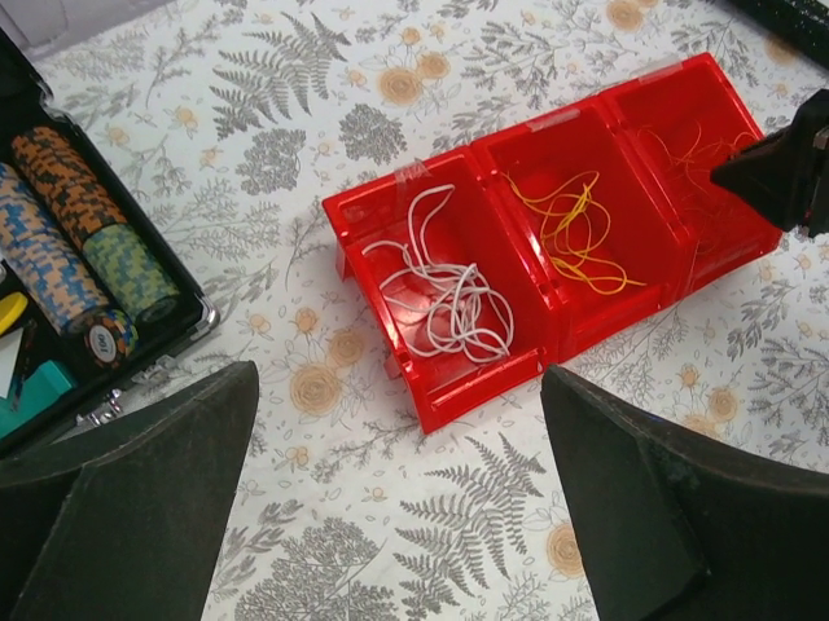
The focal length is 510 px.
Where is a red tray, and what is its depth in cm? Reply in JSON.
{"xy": [619, 135], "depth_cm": 39.8}
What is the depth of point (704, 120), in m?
0.450
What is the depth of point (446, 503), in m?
0.393
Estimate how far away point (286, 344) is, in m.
0.404
